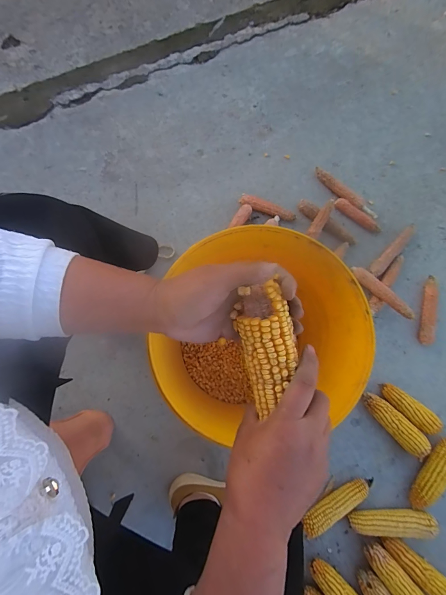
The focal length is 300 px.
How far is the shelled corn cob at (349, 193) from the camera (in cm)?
80.2
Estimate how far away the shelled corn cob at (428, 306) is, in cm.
75.6
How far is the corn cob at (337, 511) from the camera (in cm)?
64.6
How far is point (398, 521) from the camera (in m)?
0.617
